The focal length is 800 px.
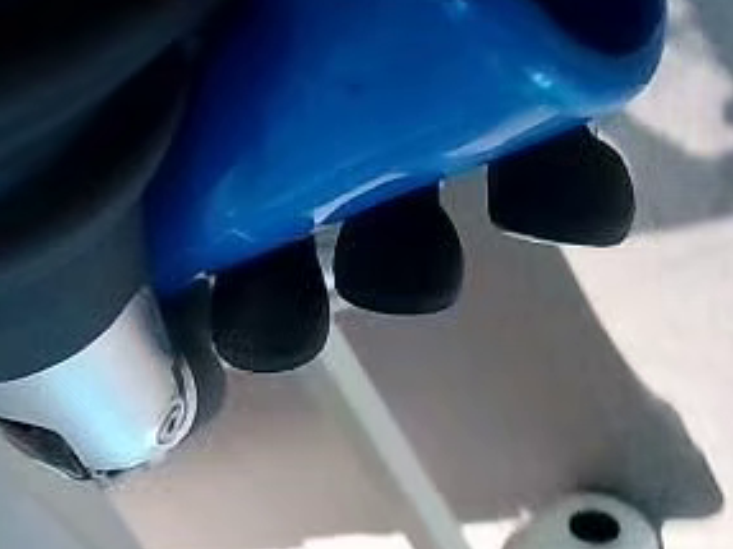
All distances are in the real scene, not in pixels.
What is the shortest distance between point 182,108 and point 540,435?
25.58 inches

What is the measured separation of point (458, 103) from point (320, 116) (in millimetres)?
13

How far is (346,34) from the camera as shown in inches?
2.67

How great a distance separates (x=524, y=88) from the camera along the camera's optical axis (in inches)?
2.61

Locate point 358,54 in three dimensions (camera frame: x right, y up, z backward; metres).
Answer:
(-0.001, 0.018, -0.068)

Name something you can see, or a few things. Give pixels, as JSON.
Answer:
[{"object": "blue handle", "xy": [412, 31]}]

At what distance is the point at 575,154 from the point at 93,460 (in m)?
0.089

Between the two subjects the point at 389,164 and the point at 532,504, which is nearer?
the point at 389,164

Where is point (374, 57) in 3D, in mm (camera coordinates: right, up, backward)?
(0, 18, -68)

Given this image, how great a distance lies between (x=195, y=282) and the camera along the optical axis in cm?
11.2

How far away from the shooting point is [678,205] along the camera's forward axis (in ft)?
1.849

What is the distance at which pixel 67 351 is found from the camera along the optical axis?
0.085 m

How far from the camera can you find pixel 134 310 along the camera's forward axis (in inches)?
3.62

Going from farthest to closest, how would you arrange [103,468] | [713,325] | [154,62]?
[713,325] > [103,468] > [154,62]

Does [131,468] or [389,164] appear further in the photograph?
[131,468]

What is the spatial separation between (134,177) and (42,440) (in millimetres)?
53

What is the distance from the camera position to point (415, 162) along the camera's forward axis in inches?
3.04

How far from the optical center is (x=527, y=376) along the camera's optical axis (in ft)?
2.179
